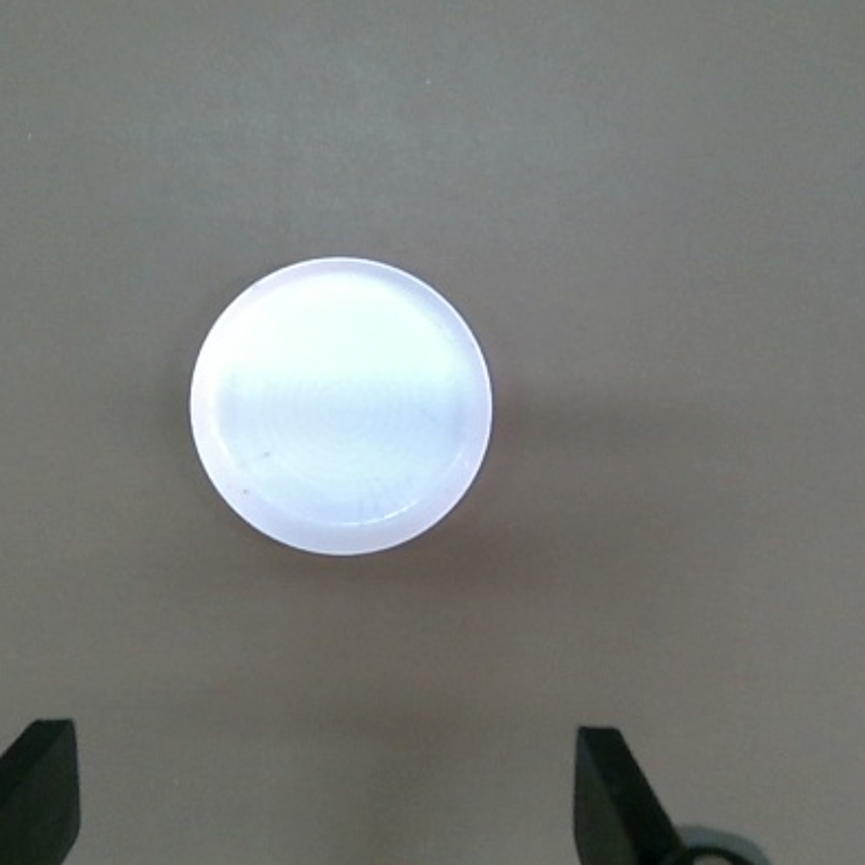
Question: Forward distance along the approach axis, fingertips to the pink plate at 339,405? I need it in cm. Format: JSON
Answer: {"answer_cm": 37.7}

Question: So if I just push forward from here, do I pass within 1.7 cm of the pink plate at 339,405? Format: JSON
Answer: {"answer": false}

